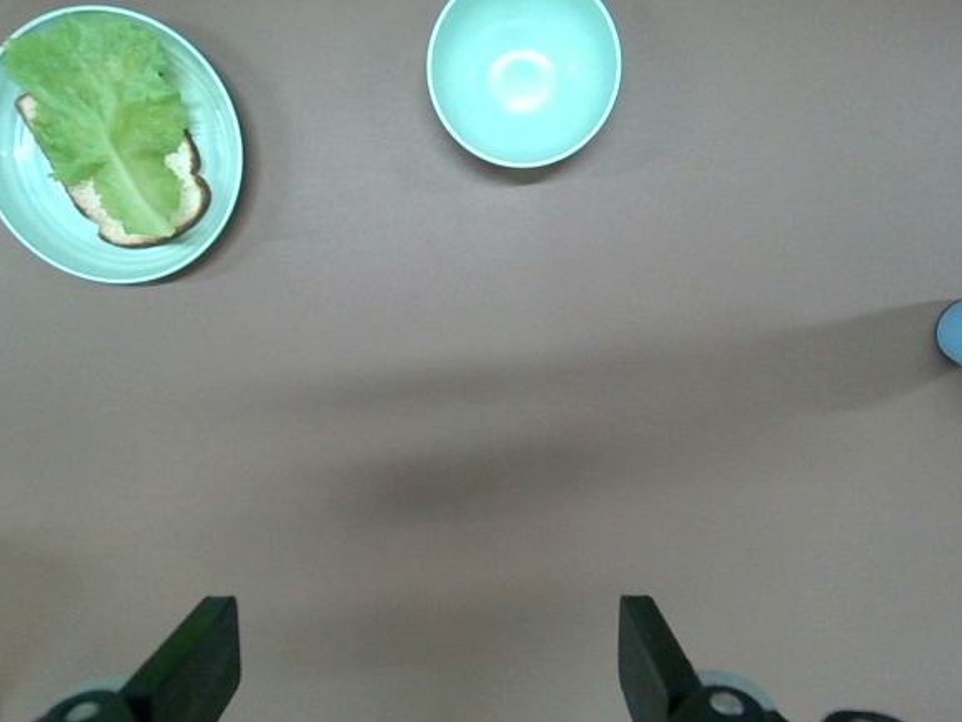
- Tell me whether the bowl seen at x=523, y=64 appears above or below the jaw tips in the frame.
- Above
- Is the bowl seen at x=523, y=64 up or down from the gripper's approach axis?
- Up
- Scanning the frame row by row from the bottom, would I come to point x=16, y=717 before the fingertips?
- Yep
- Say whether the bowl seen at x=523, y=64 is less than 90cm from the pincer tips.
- Yep
